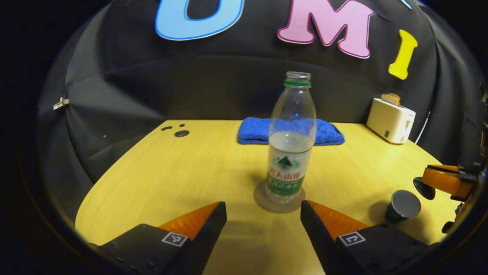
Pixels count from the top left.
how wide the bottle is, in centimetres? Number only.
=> 6.0
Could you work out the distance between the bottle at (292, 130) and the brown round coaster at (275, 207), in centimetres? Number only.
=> 16.5
